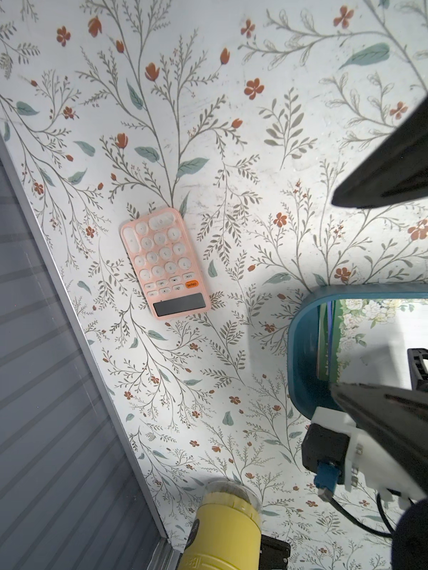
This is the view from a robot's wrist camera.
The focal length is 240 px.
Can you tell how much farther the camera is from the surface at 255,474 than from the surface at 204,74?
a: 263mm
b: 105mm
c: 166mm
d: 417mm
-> c
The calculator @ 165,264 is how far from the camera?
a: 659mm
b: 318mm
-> b
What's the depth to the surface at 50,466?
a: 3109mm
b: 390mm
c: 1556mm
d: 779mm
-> b
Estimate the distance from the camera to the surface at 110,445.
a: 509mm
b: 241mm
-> a
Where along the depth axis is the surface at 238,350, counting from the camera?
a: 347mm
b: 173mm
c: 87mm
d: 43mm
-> a
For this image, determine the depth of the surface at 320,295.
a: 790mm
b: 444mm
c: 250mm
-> c
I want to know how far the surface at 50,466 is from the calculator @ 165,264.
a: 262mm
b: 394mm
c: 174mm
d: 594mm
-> b
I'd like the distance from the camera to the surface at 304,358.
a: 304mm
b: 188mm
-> a
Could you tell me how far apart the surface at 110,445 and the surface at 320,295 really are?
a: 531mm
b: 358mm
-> a
